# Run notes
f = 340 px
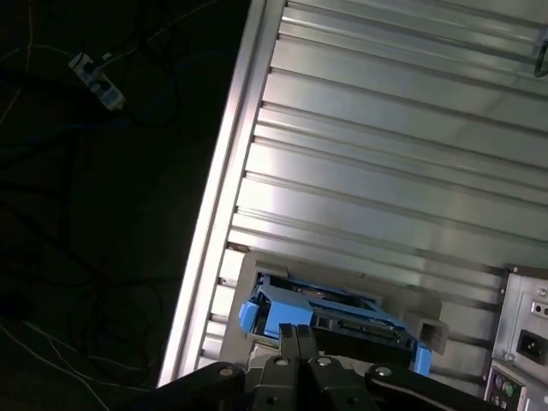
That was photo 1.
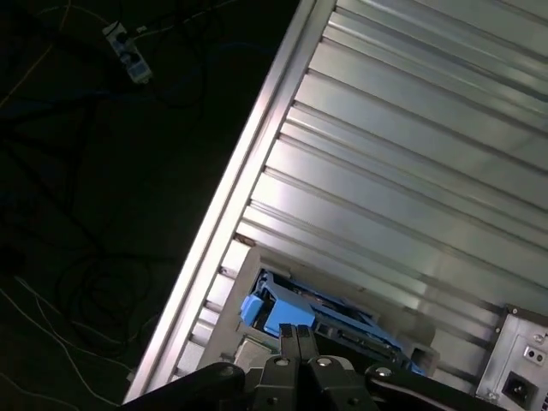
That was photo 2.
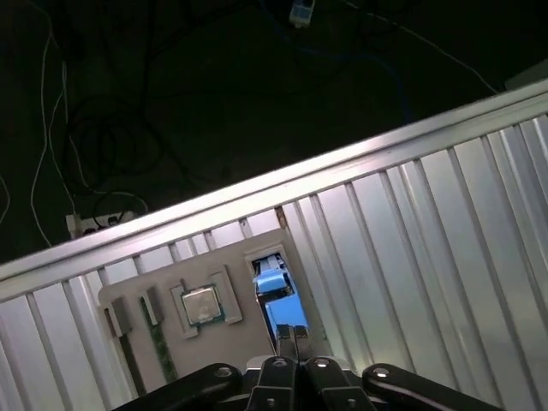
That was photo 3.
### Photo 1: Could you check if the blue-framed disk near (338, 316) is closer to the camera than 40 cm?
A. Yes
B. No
A. Yes

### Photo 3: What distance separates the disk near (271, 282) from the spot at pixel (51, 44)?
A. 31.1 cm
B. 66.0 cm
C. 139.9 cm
C. 139.9 cm

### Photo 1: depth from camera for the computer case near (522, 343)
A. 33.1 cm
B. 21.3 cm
A. 33.1 cm

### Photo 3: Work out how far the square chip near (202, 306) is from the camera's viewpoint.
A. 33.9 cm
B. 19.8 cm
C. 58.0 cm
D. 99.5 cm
A. 33.9 cm

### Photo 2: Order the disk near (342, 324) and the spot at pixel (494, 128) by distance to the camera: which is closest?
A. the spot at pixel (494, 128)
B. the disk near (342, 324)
B. the disk near (342, 324)

